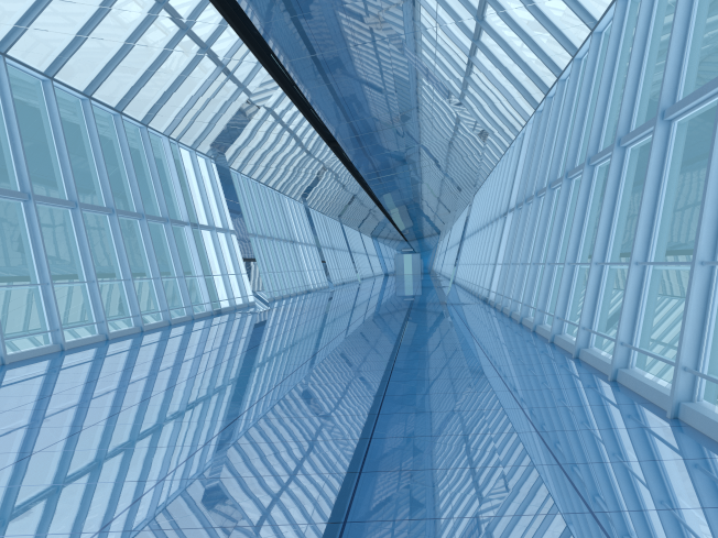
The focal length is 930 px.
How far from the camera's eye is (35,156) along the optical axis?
1346 inches

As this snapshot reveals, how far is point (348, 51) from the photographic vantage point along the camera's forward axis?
12.1 m

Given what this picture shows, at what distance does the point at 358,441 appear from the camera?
6.13 metres

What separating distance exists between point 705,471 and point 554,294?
17065 millimetres

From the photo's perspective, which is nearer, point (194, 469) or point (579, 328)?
point (194, 469)

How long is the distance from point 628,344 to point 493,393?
48.1 inches

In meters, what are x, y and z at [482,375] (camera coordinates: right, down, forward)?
(1.14, 0.93, 9.19)

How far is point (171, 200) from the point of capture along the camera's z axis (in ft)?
130

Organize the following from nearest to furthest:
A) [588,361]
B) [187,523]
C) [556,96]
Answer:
[187,523] < [588,361] < [556,96]

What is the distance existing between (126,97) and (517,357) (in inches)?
404

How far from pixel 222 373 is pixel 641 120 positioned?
15.5 m

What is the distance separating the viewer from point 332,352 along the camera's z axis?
12.4 meters

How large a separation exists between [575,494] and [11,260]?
100 feet

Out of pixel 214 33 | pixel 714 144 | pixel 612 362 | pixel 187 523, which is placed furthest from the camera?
pixel 214 33

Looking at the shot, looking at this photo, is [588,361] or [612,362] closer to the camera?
[612,362]

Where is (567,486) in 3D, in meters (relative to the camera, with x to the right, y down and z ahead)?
(0.96, 0.95, 4.70)

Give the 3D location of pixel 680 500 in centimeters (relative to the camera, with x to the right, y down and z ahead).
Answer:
(137, 94, 435)

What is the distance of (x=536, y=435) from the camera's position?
6.04 meters

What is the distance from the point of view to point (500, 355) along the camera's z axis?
36.0 ft

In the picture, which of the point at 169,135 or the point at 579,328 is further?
the point at 169,135

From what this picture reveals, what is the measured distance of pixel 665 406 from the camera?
6.70 metres

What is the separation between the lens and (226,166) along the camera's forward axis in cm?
2689

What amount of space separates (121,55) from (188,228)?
11.9 metres
